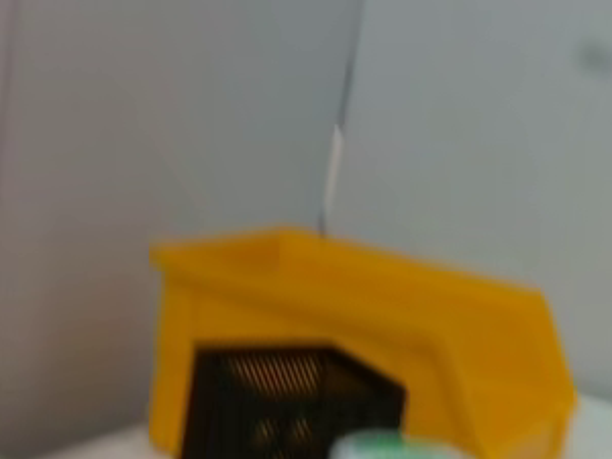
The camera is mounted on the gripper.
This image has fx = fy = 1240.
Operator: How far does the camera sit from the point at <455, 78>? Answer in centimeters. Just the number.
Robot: 97.0
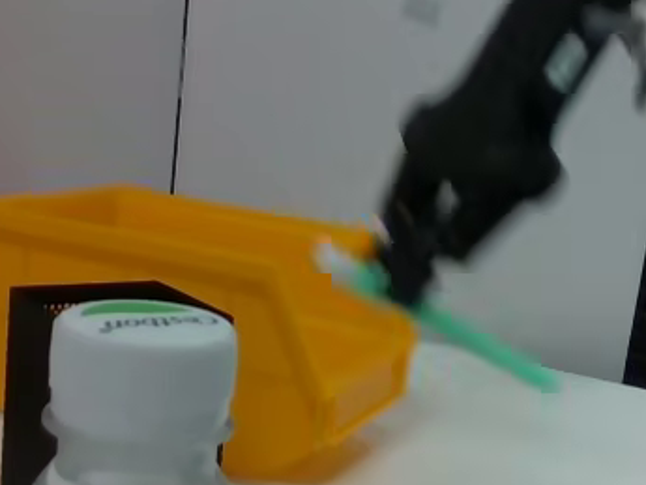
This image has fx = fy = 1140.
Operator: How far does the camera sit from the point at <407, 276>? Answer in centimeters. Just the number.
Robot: 47.0
